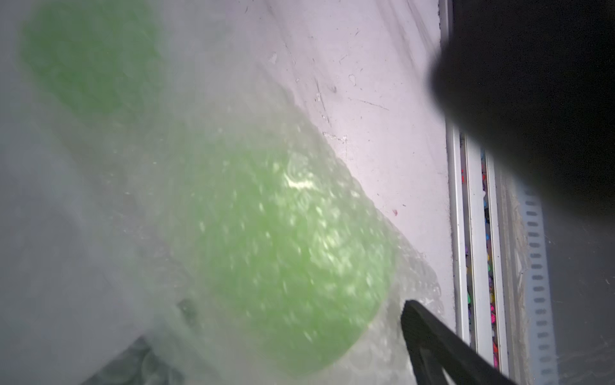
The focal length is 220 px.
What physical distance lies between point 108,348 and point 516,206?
374 mm

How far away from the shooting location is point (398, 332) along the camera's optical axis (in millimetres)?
169

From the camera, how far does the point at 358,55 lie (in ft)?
0.664

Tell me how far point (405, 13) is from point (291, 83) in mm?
158

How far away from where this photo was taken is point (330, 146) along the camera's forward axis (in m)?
0.181

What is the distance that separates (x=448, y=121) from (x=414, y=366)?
0.726 feet

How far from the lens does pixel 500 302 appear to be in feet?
0.707

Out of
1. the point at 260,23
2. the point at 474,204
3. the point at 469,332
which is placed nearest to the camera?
the point at 260,23

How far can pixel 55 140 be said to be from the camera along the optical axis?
130 mm

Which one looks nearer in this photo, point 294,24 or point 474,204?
point 294,24

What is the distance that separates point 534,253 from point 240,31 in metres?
0.360

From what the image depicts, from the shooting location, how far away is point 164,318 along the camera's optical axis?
0.139 meters

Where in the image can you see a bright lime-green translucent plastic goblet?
(282, 250)

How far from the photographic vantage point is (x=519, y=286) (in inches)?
8.81

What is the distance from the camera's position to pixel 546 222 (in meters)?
0.248

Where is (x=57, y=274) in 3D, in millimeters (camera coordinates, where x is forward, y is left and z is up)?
(124, 141, -46)

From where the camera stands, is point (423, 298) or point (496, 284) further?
point (496, 284)

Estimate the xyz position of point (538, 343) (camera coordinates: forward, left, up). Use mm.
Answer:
(221, -242, -148)
